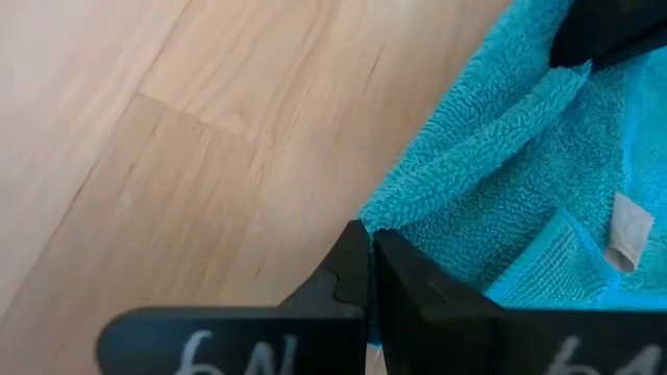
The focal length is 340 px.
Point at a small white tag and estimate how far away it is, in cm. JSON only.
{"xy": [631, 218], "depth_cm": 13.2}
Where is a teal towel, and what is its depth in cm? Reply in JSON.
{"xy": [540, 139], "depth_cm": 13.1}
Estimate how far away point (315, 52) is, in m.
0.120
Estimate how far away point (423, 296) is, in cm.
6.2
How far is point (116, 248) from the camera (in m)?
0.093
